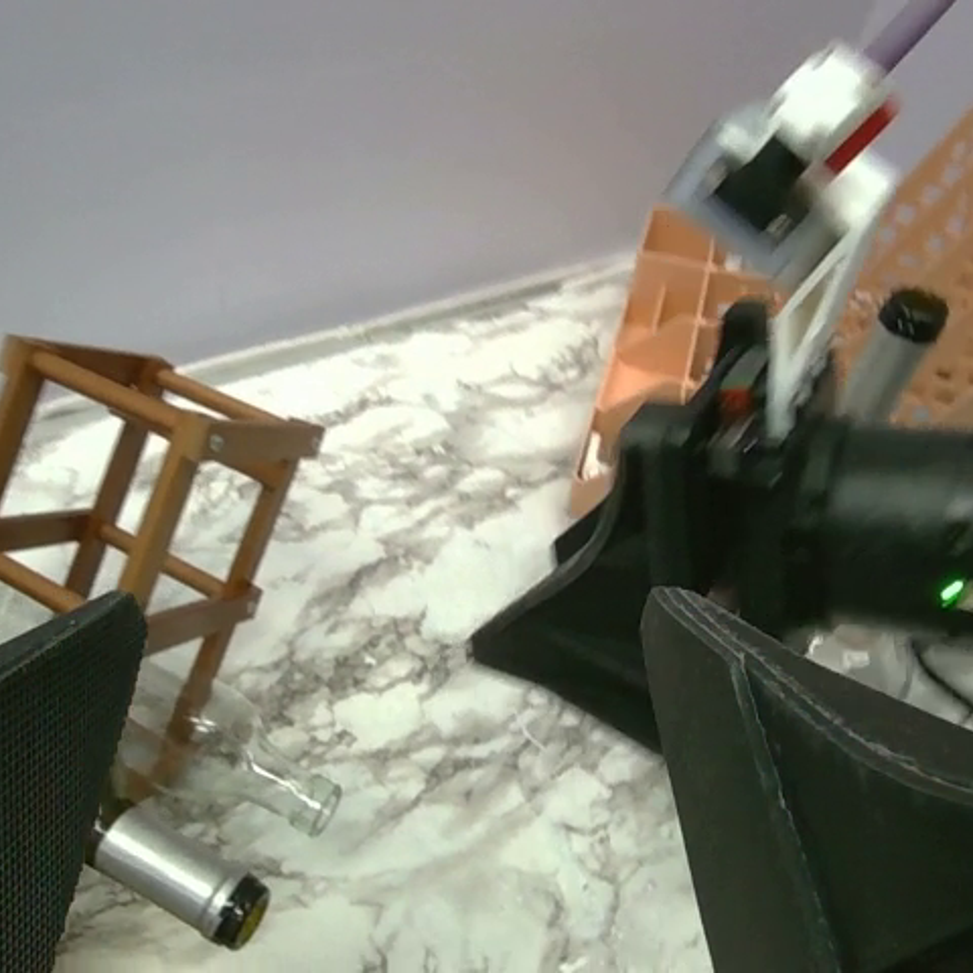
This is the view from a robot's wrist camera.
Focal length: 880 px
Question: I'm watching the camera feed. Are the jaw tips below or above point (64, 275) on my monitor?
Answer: below

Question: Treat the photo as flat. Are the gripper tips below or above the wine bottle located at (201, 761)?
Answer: above

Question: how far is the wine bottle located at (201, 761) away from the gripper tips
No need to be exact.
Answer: ~44 cm

